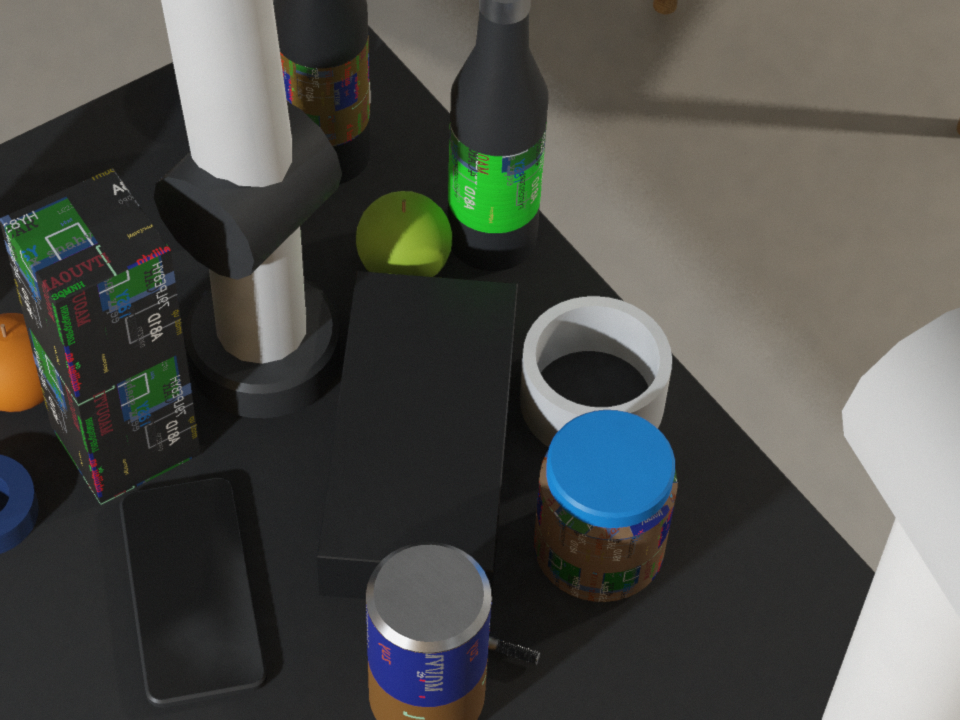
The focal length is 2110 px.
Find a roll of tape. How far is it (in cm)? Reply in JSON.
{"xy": [597, 334], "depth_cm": 133.5}
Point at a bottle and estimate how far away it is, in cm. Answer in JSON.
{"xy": [497, 142], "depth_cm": 128.0}
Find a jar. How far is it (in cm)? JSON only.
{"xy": [605, 505], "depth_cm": 116.8}
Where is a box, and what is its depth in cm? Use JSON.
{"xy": [418, 424], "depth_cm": 125.8}
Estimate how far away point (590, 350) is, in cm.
134.9
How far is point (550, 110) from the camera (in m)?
2.37
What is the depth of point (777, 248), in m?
2.26
